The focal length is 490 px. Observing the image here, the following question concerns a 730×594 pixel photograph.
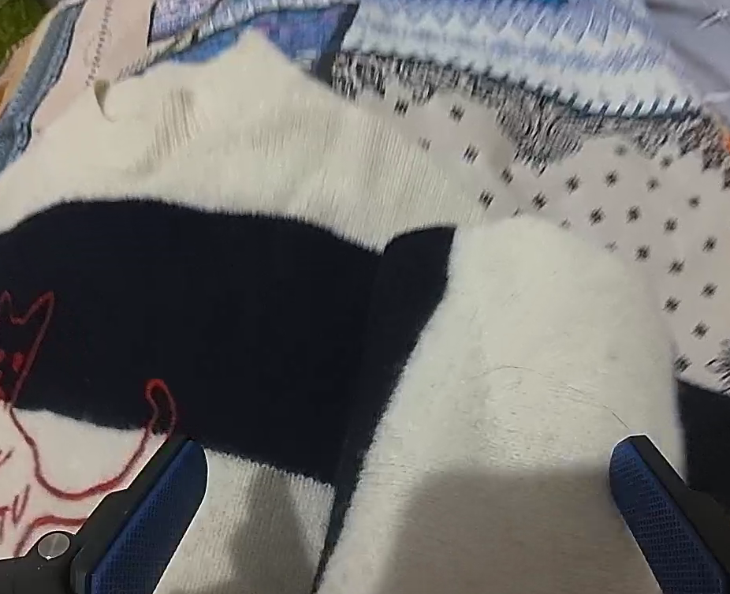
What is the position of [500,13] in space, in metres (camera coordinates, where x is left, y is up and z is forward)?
(-0.086, 0.190, 0.276)

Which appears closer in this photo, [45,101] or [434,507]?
[434,507]

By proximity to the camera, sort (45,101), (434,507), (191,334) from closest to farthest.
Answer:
(434,507) → (191,334) → (45,101)

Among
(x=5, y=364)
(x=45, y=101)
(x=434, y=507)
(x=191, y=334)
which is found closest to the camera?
(x=434, y=507)

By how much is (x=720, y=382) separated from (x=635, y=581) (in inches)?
4.84

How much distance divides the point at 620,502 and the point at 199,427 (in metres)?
0.125

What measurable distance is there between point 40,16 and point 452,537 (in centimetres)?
195.8

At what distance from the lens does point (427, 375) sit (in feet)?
0.439

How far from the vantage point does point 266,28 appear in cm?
27.0

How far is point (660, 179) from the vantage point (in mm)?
204

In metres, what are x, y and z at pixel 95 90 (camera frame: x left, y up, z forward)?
(0.172, 0.129, 0.254)

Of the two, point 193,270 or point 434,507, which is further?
point 193,270

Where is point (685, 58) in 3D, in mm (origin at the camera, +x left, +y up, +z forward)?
(-230, 178, 269)

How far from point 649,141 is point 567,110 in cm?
4.8

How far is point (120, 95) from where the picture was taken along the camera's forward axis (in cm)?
24.8

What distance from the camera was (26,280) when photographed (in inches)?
8.06

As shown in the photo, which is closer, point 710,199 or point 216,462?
point 216,462

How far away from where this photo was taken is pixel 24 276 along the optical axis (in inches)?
8.15

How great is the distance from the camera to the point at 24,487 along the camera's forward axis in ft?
0.450

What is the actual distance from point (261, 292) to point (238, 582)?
0.099 meters

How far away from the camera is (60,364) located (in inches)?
6.91

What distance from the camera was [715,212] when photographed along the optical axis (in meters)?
0.193

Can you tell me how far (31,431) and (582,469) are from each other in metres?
0.199
